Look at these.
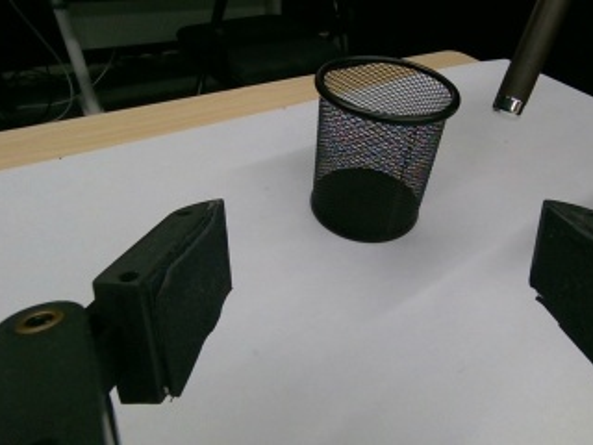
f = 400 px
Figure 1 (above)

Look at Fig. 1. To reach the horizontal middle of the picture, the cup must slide left.
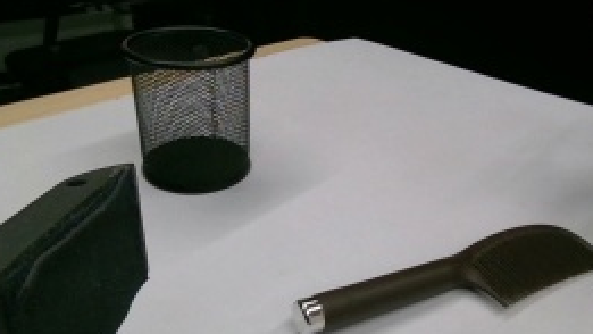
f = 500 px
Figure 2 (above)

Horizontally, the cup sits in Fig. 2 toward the left.
